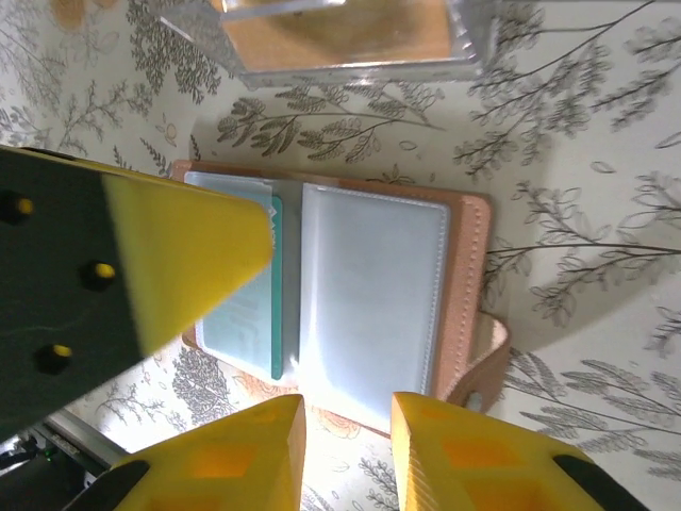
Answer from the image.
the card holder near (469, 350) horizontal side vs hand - right
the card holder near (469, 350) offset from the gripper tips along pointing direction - 4.8 centimetres
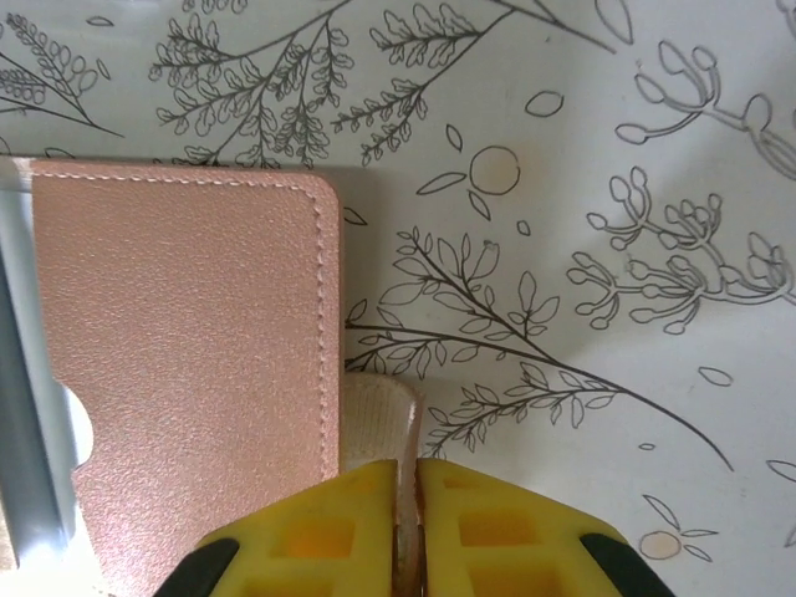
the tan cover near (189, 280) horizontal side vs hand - left
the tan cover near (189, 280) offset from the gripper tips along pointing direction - 1.1 centimetres
